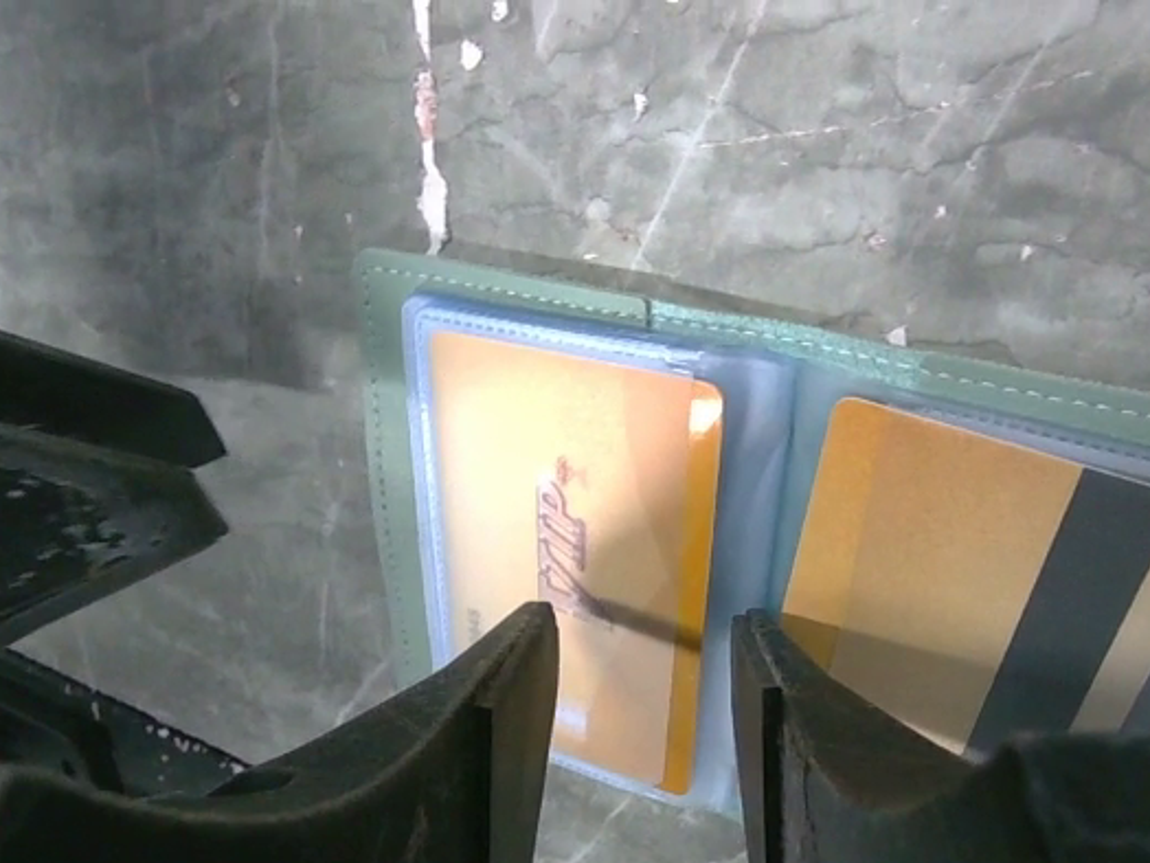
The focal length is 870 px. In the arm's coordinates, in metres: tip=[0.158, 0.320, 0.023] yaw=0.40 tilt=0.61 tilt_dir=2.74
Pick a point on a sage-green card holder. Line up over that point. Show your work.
Sage-green card holder: at (505, 295)
Where the gripper would land: (674, 601)
Offset right in the picture ≈ -0.037 m
Offset up in the picture ≈ 0.049 m
Picture right, in the arm's axes = (cos(yaw), sin(yaw)) = (cos(0.40), sin(0.40)) = (0.921, 0.389)
Picture up, in the arm's axes = (-sin(yaw), cos(yaw)) = (-0.389, 0.921)
Move = offset right × picture right + offset up × picture up = -0.037 × (0.921, 0.389) + 0.049 × (-0.389, 0.921) = (-0.053, 0.031) m
Goal = tip + move = (0.158, 0.320) + (-0.053, 0.031) = (0.105, 0.351) m
Distance to move = √((-0.053)² + 0.031²) = 0.061 m
Lined up to begin with (within 0.02 m)? 0.061 ≥ 0.02, so no
